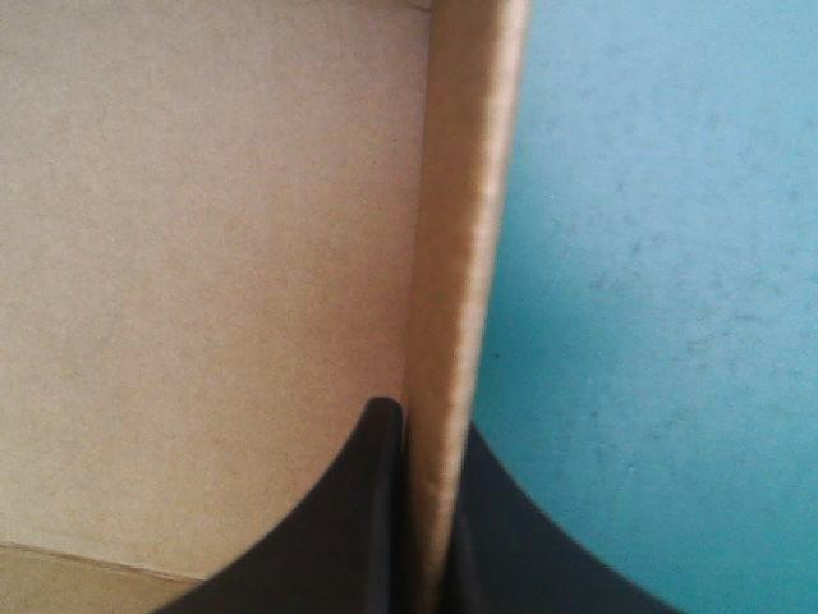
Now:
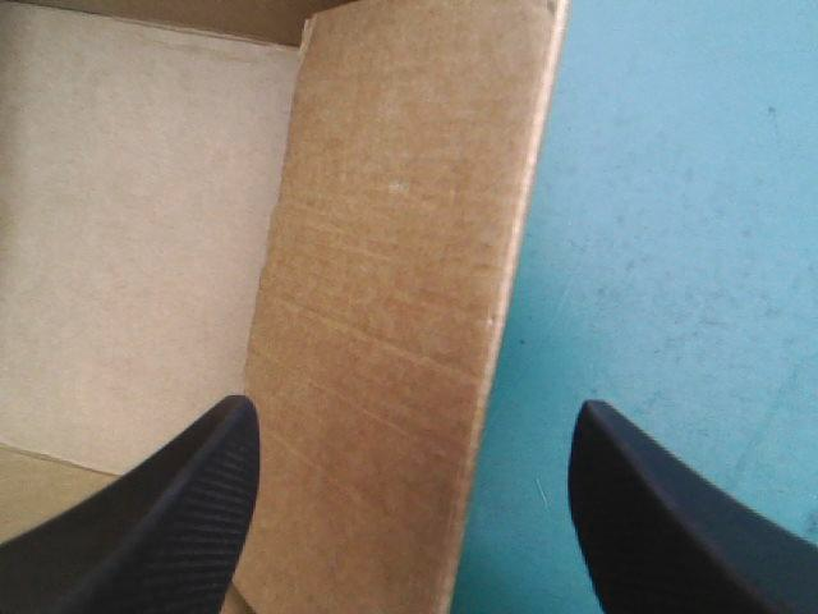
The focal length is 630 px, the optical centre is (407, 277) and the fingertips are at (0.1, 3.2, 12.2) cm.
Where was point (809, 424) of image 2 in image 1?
out of view
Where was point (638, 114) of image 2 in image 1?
[640, 38]
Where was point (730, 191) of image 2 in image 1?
[770, 137]
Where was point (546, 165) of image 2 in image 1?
[520, 120]
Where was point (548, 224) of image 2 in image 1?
[524, 199]
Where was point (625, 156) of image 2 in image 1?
[624, 98]
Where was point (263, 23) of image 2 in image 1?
out of view
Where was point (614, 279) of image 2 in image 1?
[614, 267]
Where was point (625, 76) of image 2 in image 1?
out of view
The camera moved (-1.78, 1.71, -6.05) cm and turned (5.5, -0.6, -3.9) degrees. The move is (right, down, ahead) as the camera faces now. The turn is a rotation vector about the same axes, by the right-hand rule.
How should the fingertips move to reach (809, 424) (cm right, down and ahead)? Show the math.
Match in image 1: out of view, so can't triangulate
Depth ≈ 22.6 cm
Right of the camera = (x - centre x) * depth / focal length = (809 - 407) * 22.6 / 630 = 14.4 cm
Down from the camera = (y - centre y) * depth / focal length = (424 - 277) * 22.6 / 630 = 5.3 cm
From the fingertips = (right, down, depth) - fingertips = (14.4, 5.3, 22.6) - (0.1, 3.2, 12.2) = (14.3, 2.1, 10.4) cm
If I closed now, would that point be between the fingertips? no
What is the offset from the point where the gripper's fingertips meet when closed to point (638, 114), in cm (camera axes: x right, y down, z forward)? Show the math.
Match in image 1: (640, 38)
Lens distortion: small
Without the rotation = (640, 38) rotated by (-5.5, 0.6, 3.9) degrees = (654, 120)
Shift in x = 654 - 638 = 16 px
Pixels from centre = 654 - 407 = 247 px
Depth = (focal length * move right - pixels from centre * move ahead) / shift = (630 * (-1.78) - 247 * (-6.05)) / 16 = (-1121.4 - (-1494.35)) / 16 = 372.95 / 16 = 23.3 cm
Right of the camera = (x - centre x) * depth / focal length = (638 - 407) * 23.3 / 630 = 8.5 cm
Down from the camera = (y - centre y) * depth / focal length = (114 - 277) * 23.3 / 630 = -6.0 cm
From the fingertips = (right, down, depth) - fingertips = (8.5, -6.0, 23.3) - (0.1, 3.2, 12.2) = (8.4, -9.2, 11.1) cm
If I closed now, would that point be between the fingertips? no
